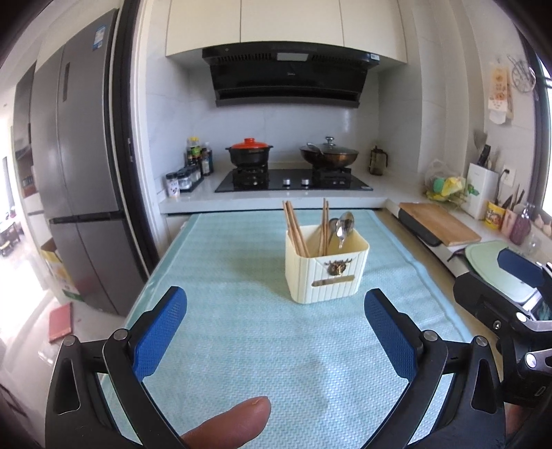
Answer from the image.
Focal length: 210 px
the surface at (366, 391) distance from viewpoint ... 9.6 in
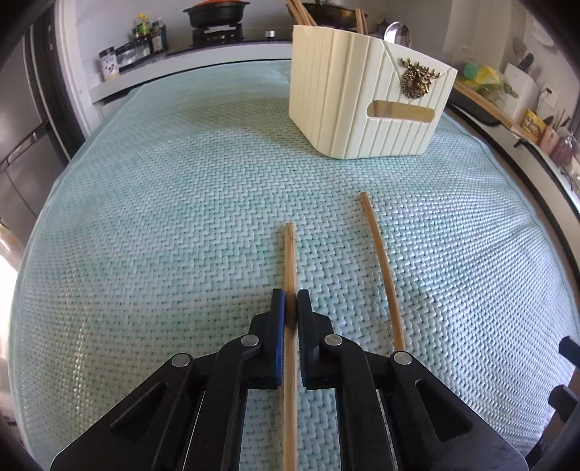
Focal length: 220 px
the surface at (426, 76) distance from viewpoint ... 5.2 in
